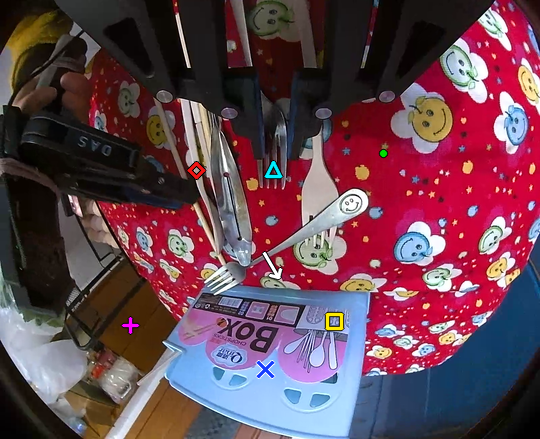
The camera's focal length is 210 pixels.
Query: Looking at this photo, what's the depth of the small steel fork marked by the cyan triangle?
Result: 13.2 cm
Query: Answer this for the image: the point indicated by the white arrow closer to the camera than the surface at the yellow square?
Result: no
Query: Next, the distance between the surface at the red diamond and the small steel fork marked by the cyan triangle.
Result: 5.9 cm
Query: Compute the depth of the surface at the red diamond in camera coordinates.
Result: 14.7 cm
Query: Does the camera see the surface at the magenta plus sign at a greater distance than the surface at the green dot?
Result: yes
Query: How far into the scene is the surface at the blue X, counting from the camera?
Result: 11.8 cm
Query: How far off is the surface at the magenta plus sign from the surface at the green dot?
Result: 110.6 cm
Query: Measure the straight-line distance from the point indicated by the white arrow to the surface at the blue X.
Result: 7.8 cm
